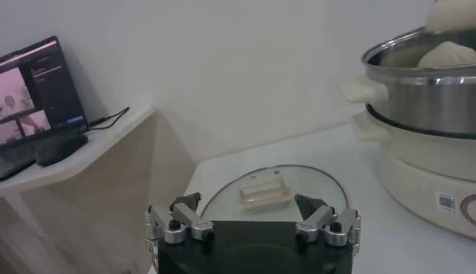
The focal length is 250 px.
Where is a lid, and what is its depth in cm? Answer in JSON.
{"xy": [255, 199], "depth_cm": 44.4}
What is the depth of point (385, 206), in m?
0.383
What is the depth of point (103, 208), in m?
0.876
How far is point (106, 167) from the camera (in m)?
0.801
